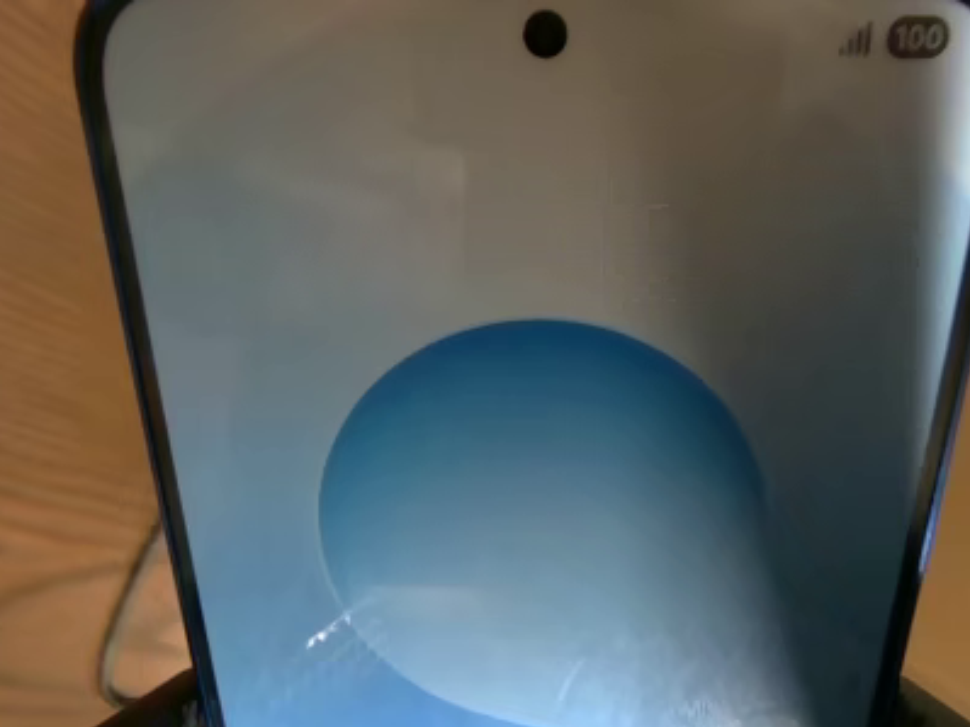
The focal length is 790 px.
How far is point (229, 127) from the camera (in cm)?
6.6
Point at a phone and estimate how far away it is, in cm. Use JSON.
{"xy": [550, 246], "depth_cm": 6.9}
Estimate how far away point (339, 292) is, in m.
0.071
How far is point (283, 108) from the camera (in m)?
0.065
